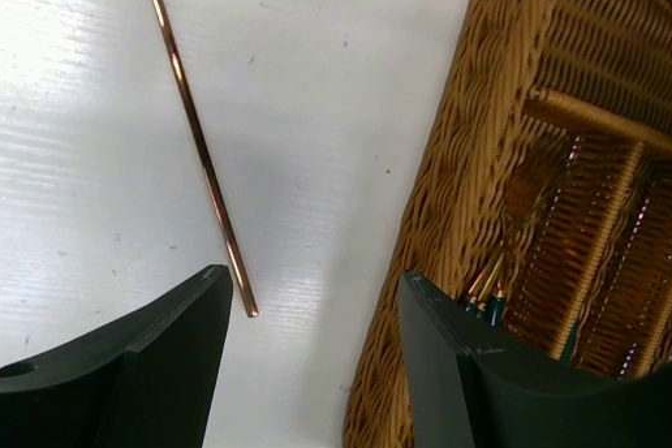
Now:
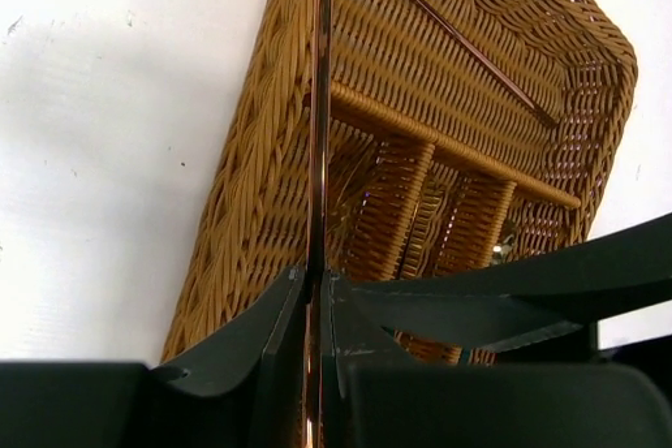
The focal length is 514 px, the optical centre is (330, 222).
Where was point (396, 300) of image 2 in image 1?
moved
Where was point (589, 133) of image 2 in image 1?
out of view
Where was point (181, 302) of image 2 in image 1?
[384, 299]
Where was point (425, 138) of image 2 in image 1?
[633, 136]
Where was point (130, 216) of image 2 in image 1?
[342, 222]
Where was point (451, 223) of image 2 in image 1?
[641, 214]
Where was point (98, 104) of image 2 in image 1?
[318, 123]
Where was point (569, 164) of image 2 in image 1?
out of view
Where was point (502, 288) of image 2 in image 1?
moved
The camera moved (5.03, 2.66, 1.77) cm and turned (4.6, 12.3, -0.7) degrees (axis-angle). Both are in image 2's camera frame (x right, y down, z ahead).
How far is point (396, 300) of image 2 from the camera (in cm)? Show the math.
In image 1: it moved, so can't triangulate
Depth ≈ 17.1 cm
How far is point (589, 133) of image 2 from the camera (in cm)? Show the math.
In image 1: out of view, so can't triangulate
Depth ≈ 40.8 cm
